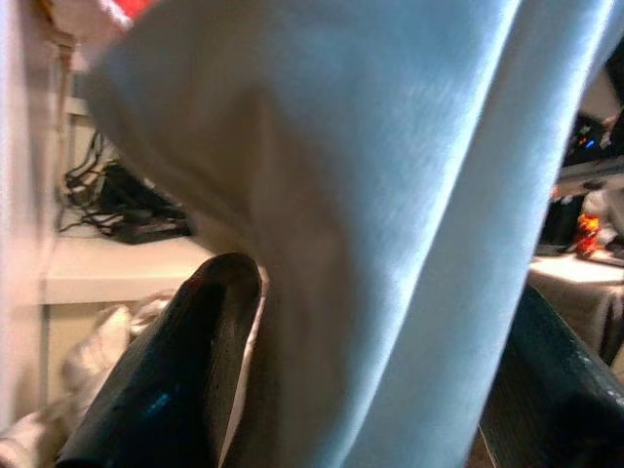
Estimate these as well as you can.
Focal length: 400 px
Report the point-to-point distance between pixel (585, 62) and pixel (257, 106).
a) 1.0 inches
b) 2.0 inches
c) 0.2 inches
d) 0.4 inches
b
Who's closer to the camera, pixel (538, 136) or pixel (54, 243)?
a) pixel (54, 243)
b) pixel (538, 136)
b
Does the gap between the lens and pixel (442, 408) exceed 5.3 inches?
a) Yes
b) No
b
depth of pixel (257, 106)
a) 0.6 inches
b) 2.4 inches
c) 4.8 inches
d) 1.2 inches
b
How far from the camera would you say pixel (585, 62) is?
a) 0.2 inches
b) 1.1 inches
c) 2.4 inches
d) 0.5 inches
c
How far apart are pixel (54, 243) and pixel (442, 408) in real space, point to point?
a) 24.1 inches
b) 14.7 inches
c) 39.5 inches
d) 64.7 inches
a
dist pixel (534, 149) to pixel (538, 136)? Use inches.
0.1 inches.
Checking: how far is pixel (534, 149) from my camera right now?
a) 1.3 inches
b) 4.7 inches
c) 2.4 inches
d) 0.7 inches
c
